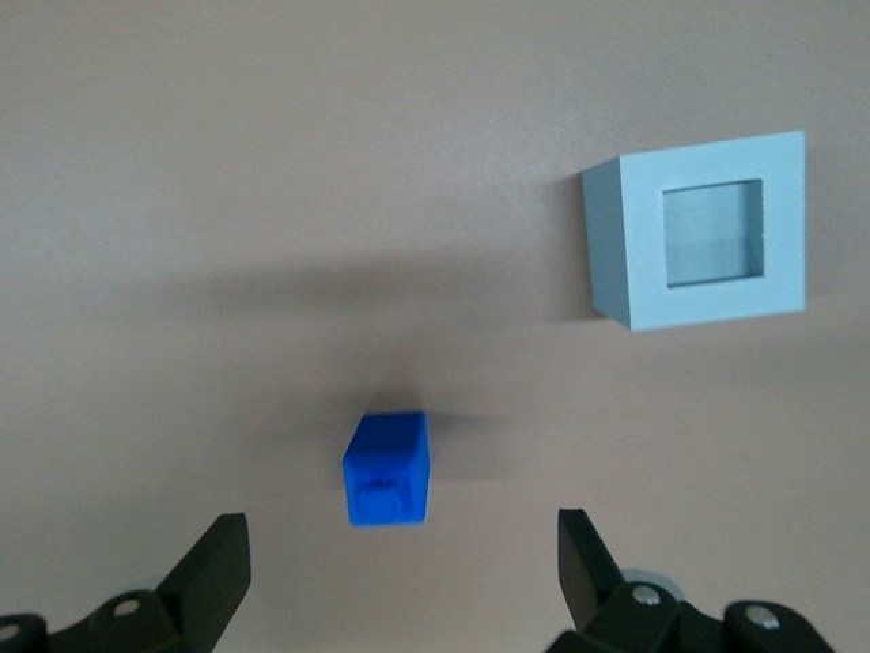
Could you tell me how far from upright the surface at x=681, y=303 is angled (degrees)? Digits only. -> 89
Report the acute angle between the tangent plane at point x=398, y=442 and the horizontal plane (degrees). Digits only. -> 90
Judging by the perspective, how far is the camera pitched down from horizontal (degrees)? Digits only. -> 79
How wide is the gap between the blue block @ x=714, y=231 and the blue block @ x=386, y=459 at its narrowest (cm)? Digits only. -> 13.1
